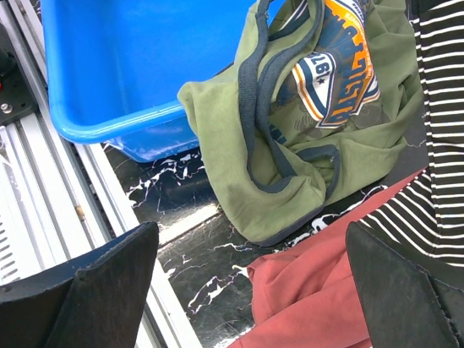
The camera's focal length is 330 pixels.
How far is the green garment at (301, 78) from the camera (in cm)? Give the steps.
Real size: about 22.8 cm
Edges: (255, 4), (368, 184)
Size in the image = sqrt((368 - 255)^2 + (184 - 4)^2) = 213 px
Distance from the camera = focal length * real size / size in the image = 330 * 22.8 / 213 = 35.3 cm
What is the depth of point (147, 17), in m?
0.514
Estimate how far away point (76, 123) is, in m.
0.309
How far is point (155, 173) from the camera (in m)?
0.419
